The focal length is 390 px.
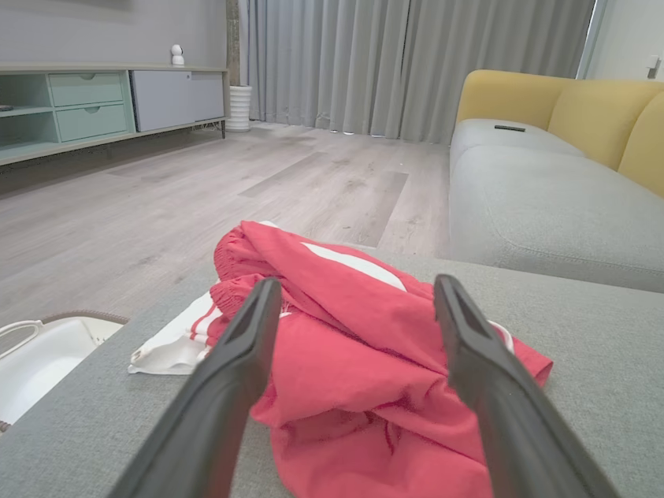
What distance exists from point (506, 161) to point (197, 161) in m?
1.81

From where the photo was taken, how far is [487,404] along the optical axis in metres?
0.07

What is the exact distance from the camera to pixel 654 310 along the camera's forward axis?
399 millimetres

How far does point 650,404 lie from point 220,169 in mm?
2221

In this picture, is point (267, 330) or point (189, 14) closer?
point (267, 330)

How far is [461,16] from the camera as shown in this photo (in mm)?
3276

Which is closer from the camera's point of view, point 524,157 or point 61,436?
point 61,436

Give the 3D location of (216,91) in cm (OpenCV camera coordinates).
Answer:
(-83.0, -113.3, 283.0)

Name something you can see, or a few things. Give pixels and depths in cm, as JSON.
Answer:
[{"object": "garment", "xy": [355, 348], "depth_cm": 22.6}, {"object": "TV cabinet", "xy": [25, 113], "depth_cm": 162.5}]

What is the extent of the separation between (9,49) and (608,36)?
11.814ft

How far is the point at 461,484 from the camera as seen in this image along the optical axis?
187mm

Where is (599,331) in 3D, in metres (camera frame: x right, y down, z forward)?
(0.258, 0.080, 0.352)

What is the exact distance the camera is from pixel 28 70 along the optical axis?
1.58 meters

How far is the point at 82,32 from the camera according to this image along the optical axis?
217.5 centimetres

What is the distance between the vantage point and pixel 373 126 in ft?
12.54

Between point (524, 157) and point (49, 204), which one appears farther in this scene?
point (49, 204)

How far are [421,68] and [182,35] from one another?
2024 mm

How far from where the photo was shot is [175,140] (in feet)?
9.35
